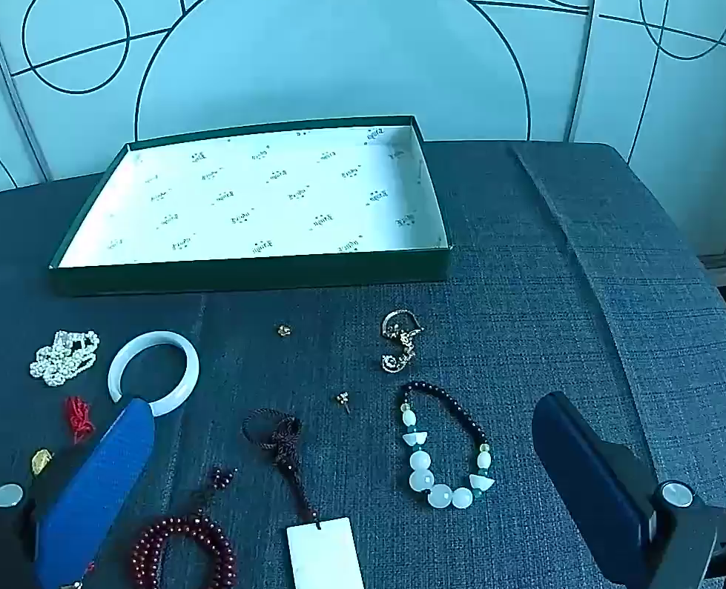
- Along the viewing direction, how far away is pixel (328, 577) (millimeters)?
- about 204 millimeters
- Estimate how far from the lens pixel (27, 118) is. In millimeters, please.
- about 443 millimeters
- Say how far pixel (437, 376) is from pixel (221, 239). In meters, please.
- about 0.221 meters
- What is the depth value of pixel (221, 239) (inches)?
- about 15.1 inches
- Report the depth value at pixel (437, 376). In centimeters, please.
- about 29.0 centimeters
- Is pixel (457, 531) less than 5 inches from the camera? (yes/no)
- no
